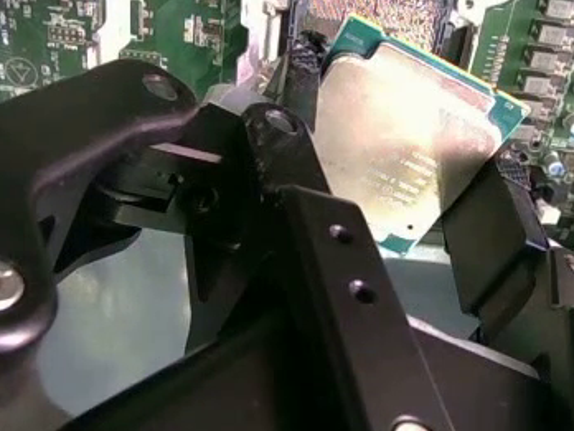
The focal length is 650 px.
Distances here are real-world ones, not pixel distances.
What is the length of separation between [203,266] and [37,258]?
1.63 inches

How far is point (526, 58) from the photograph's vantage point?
24.1cm

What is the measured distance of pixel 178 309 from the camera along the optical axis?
0.25 m

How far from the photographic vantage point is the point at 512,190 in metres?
0.13

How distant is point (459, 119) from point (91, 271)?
17.5 cm

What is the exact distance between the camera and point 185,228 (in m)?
0.12

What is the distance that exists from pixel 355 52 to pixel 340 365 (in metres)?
0.08

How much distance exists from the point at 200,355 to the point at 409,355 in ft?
0.08

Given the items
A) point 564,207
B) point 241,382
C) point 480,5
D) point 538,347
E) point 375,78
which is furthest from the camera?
point 564,207

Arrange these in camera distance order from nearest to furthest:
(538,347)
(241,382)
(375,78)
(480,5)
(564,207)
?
1. (241,382)
2. (538,347)
3. (375,78)
4. (480,5)
5. (564,207)

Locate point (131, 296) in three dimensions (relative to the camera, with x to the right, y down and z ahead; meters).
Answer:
(-0.058, 0.030, 0.256)

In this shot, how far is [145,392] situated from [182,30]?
20.1 centimetres

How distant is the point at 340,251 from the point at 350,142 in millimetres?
59

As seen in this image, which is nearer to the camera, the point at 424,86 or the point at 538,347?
the point at 538,347

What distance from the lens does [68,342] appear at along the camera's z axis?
0.23 meters

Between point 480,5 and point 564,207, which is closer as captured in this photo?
point 480,5

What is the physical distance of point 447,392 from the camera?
0.08 metres

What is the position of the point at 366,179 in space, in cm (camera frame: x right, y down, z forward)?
(1.8, -0.8, 14.6)

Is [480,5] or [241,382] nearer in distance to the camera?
[241,382]

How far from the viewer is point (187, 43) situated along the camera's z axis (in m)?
0.25

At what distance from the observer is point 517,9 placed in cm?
23.3

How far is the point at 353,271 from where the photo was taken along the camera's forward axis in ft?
0.28

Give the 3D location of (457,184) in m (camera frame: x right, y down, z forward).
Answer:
(0.039, -0.007, 0.147)
